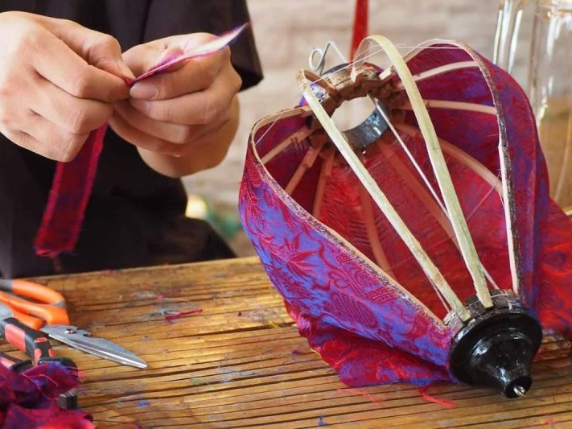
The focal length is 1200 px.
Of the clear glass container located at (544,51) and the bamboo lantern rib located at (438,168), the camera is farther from the clear glass container.
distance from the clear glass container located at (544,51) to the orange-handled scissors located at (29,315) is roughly 51.1 cm
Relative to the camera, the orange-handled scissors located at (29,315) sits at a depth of 95.0 cm.
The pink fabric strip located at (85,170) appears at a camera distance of 100.2 cm.
